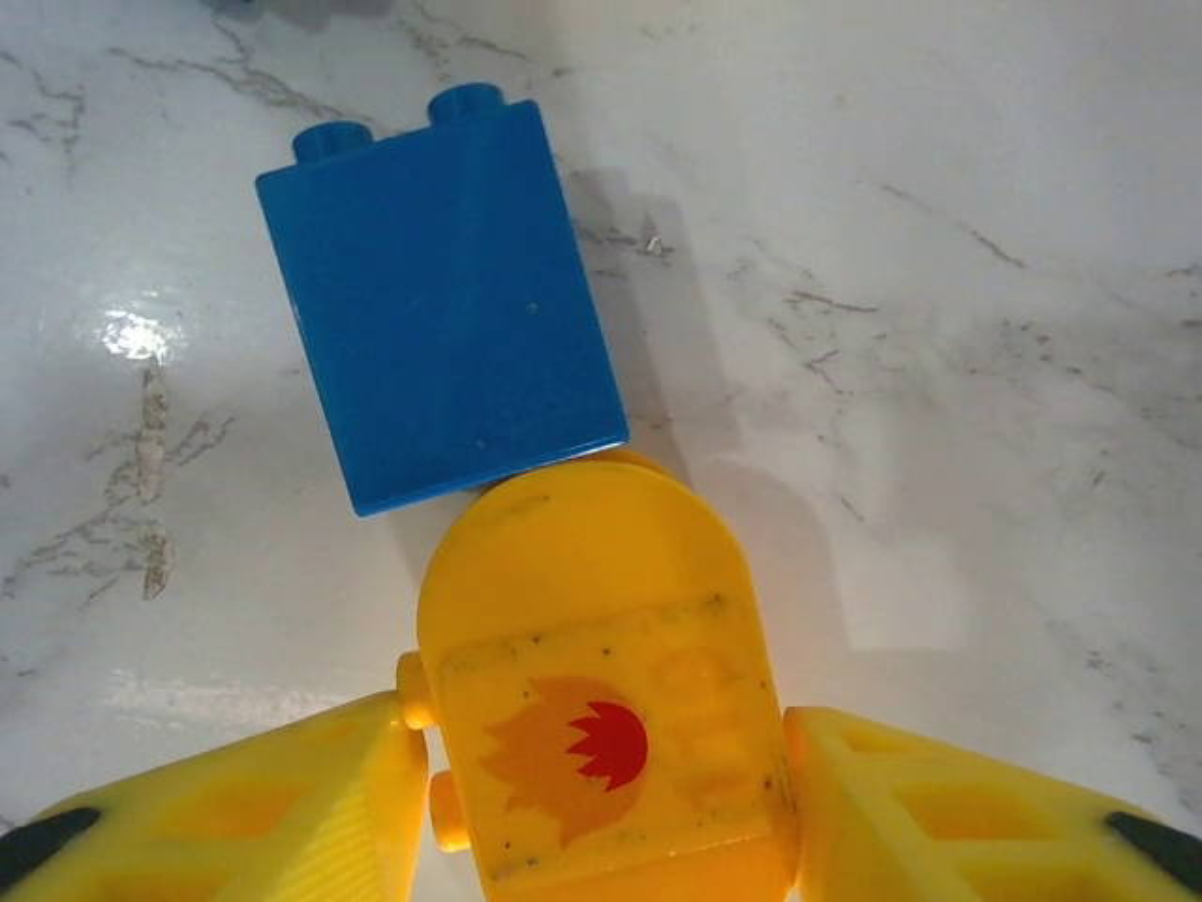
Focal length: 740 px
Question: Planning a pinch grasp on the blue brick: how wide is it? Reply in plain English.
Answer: I'd say 31 mm.

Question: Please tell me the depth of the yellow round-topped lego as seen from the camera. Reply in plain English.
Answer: 80 mm.

